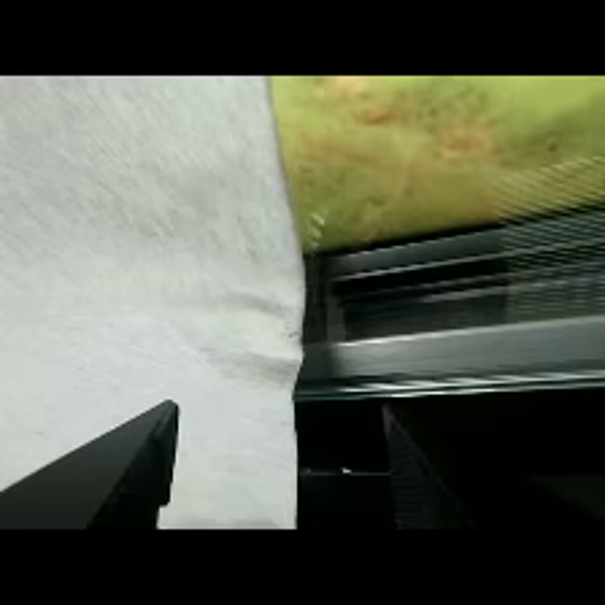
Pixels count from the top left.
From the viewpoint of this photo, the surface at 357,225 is twenty-two centimetres away.
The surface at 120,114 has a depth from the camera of twenty centimetres.
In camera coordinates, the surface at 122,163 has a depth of twenty-two centimetres.
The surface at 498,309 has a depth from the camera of twenty-four centimetres.
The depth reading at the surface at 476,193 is twenty centimetres.
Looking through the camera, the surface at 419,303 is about twenty-four centimetres away.
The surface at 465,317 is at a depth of twenty-five centimetres.
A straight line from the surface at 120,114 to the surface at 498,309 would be fifteen centimetres long.
